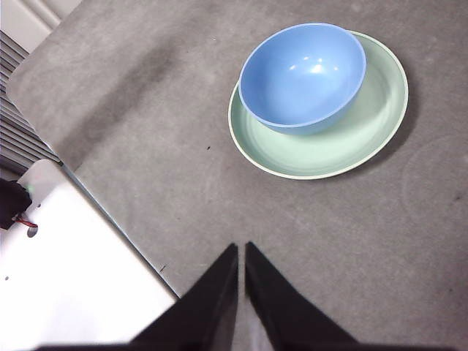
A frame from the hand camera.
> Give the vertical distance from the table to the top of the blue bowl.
0.060 meters
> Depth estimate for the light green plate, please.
0.368 meters
